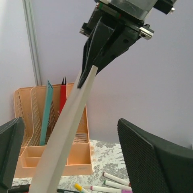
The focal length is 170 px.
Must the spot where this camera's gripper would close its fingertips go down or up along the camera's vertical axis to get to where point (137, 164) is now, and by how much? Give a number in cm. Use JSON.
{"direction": "down", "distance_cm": 2.0}

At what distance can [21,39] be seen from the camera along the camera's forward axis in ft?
2.70

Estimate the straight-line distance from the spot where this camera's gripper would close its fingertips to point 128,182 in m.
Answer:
0.50

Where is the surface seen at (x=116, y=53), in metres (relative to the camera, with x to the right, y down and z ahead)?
(0.026, -0.058, 0.244)

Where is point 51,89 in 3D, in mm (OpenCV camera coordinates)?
(-163, -24, 604)

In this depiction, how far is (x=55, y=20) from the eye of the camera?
0.83 meters

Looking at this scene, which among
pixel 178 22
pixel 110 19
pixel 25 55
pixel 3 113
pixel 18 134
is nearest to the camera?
pixel 18 134

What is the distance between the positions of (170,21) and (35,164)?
0.73 m

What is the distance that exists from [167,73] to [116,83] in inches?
8.26

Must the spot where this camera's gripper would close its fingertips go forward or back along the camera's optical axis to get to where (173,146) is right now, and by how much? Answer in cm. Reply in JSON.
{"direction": "back", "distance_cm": 5.7}

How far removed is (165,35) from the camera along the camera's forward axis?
70.8 cm

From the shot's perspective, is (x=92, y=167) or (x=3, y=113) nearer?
(x=92, y=167)

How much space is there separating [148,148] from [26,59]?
0.89 m

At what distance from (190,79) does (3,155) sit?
2.469 ft

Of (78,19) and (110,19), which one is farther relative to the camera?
(78,19)

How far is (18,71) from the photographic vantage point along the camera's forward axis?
81.1 cm

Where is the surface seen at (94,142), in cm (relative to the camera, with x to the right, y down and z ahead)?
(-1.4, 21.6, 82.1)

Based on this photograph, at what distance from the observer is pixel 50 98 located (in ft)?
2.01

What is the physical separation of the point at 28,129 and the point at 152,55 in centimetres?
68.0

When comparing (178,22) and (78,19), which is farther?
(78,19)

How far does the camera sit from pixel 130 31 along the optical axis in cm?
21.8

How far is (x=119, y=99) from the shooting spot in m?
0.82

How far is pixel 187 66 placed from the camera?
0.71 metres

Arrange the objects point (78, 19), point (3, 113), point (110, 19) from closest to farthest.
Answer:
point (110, 19) → point (3, 113) → point (78, 19)

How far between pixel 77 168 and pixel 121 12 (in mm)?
527

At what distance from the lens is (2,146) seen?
0.314ft

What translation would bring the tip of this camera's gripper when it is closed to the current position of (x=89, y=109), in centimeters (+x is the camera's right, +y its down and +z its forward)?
(-1.8, 4.4, 74.0)
